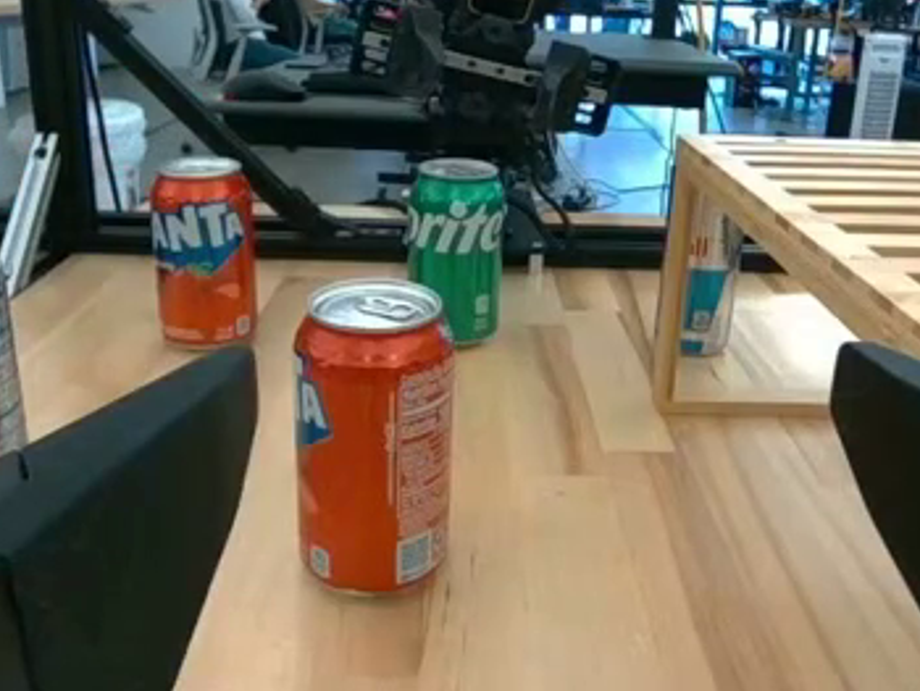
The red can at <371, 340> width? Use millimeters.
About 60 mm
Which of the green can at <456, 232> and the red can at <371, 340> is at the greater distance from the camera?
The green can
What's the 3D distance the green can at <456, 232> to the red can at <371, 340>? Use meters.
About 0.25 m
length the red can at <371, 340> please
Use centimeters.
About 13 cm
